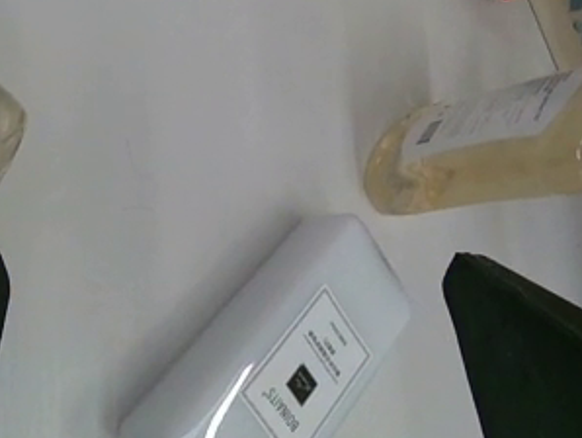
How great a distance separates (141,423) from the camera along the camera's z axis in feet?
1.123

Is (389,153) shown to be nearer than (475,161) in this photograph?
No

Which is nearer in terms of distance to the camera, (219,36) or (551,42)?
(219,36)

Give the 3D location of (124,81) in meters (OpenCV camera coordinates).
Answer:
(-0.084, -0.069, 0.375)

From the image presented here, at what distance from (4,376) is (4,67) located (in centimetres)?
13.7

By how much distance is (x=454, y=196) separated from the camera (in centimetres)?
44.5

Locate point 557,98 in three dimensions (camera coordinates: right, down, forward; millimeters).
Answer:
(137, -62, 397)

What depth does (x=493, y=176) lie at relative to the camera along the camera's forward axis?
419 mm

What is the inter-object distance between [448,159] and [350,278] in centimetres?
9.4

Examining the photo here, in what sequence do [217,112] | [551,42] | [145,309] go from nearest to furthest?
[145,309], [217,112], [551,42]

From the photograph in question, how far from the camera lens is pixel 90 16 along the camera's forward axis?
0.365 m

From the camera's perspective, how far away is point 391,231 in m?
0.492

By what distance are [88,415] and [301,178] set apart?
0.586 ft

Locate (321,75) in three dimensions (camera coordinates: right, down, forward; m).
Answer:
(0.018, -0.088, 0.464)

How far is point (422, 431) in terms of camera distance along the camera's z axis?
493mm

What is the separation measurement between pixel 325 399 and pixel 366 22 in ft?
0.811

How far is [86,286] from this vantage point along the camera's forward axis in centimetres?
35.3

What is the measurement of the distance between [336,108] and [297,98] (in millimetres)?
32

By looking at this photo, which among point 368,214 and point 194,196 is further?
point 368,214

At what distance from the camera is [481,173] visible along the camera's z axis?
0.423 metres

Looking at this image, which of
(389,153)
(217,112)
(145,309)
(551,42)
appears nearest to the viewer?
(145,309)

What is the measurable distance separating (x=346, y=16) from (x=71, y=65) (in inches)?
7.79

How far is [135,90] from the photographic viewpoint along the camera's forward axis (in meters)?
0.378
